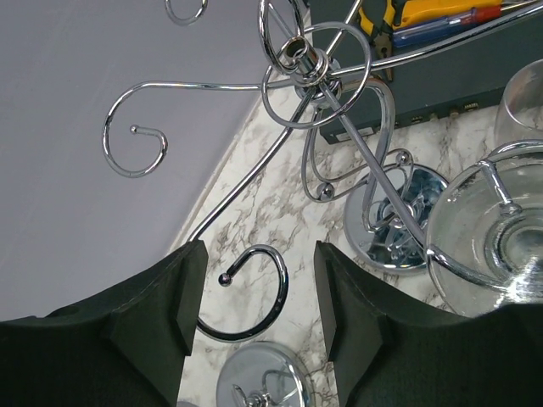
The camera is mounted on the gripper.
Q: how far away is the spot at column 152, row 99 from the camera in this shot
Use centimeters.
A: 46.4
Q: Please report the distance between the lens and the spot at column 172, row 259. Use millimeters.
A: 120
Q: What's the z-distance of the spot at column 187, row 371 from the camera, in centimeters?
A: 52.6
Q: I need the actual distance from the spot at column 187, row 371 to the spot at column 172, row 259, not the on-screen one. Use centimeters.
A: 48.4
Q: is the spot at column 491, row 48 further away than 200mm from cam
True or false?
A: True.
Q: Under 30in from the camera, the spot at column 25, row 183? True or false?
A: True.
